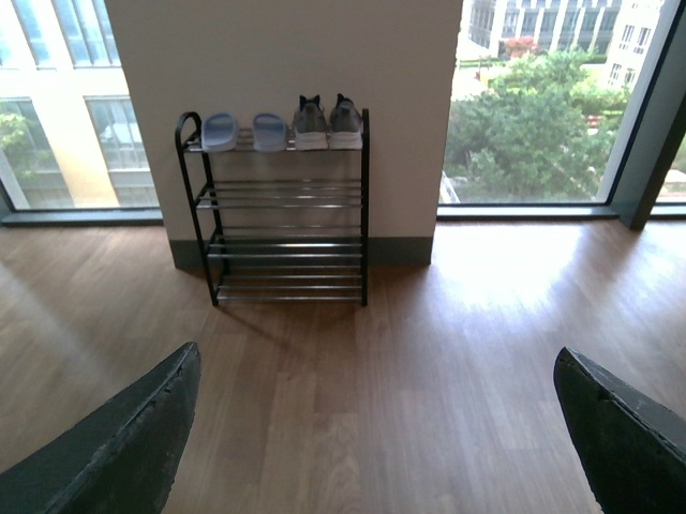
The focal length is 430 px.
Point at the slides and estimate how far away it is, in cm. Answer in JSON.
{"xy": [218, 133], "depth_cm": 119.3}
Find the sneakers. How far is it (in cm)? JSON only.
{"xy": [312, 123], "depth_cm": 117.5}
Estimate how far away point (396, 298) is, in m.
1.323
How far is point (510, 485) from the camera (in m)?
0.832
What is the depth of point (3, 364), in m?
1.131
